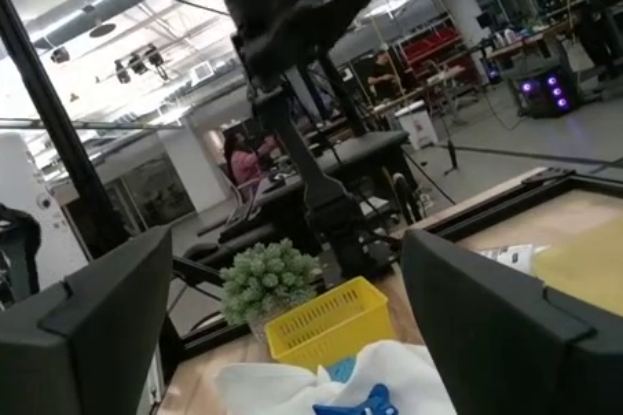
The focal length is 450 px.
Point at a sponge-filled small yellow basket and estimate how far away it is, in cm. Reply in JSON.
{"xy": [311, 345], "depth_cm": 51.9}
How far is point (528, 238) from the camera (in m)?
0.628
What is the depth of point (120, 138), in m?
5.004
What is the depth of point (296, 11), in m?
0.462
